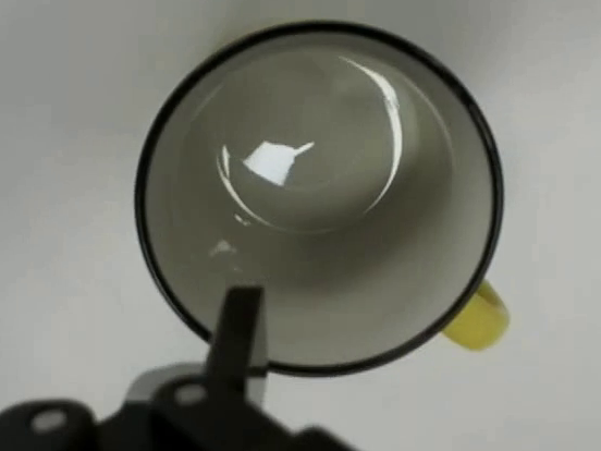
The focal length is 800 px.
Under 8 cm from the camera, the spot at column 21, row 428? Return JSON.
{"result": false}
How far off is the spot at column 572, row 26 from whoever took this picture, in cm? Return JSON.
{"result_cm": 27.3}
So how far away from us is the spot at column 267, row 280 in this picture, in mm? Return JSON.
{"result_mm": 266}
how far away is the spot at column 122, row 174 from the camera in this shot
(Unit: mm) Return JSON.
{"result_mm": 289}
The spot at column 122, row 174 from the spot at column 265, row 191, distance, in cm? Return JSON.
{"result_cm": 5.2}
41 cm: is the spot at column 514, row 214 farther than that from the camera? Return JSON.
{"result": false}
